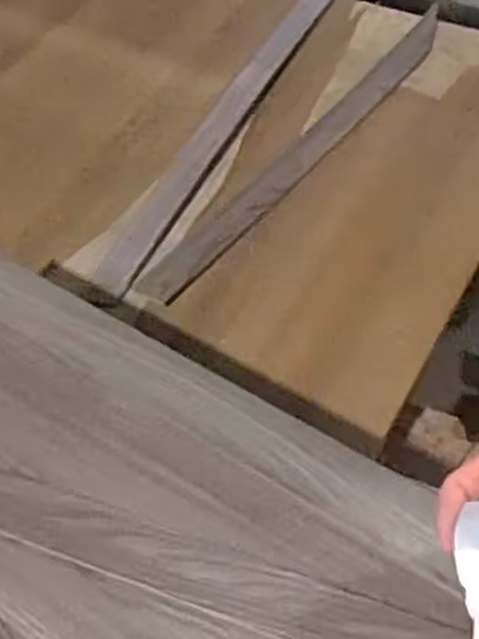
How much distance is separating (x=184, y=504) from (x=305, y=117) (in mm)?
521

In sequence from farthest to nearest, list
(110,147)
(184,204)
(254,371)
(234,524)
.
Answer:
(110,147)
(184,204)
(254,371)
(234,524)

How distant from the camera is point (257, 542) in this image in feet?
1.86

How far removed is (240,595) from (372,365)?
0.905ft

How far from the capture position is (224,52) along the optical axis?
3.490 ft

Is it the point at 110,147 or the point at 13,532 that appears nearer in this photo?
the point at 13,532

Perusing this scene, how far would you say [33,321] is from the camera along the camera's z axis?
69.5cm

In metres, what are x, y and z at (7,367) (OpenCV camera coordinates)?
(-0.186, 0.037, 0.678)

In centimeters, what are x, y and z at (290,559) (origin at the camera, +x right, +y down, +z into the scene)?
(3.5, 15.8, 55.8)

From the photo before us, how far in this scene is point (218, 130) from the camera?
94.9 centimetres

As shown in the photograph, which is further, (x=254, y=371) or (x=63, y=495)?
(x=254, y=371)

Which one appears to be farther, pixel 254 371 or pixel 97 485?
pixel 254 371

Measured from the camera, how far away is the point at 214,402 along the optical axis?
24.79 inches

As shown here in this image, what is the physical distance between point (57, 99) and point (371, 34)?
1.317ft

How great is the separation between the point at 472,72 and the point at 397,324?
1.198 feet

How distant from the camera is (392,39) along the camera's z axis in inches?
39.16

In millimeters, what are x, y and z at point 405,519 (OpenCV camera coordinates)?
(113, 134, 559)

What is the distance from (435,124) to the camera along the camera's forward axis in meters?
0.92

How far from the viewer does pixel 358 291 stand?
0.81 metres

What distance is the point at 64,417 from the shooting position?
645 mm

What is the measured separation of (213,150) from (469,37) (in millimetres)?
359

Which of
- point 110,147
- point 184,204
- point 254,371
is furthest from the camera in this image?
point 110,147

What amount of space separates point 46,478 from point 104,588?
0.10 metres
